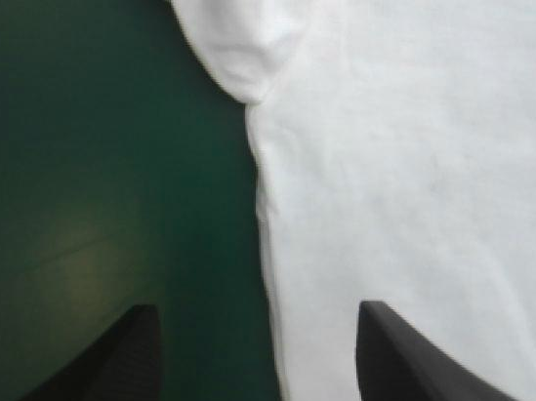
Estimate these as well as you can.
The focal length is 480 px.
[request] Exercise: find the lateral displacement from the fingertips to the white T-shirt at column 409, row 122.
a. left 0.050 m
b. right 0.050 m
[reply] b. right 0.050 m
[request] How much should the hand move up or down, in its own frame, to line up with the white T-shirt?
a. up 0.043 m
b. down 0.043 m
[reply] a. up 0.043 m
[request] How far forward, along the gripper's axis, is the white T-shirt from the tips of the jaws?
a. 0.081 m
b. 0.040 m
c. 0.057 m
d. 0.028 m
[reply] c. 0.057 m
[request] fingertips to the sleeve, forward component along the approach axis only?
a. 0.139 m
b. 0.064 m
c. 0.029 m
d. 0.302 m
[reply] b. 0.064 m
[request] What's the lateral misalignment of the sleeve relative to the jaws?
[reply] Left 0.004 m
